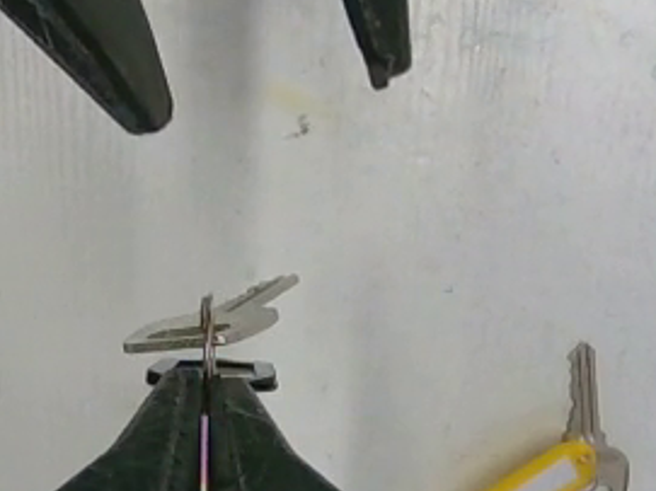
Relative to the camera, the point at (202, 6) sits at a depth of 27.4 cm.
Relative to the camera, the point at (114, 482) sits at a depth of 9.5 cm.
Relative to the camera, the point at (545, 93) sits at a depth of 28.1 cm.
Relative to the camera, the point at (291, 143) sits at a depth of 28.1 cm.
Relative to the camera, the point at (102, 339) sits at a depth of 29.0 cm.
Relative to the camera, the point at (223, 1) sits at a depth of 27.4 cm.
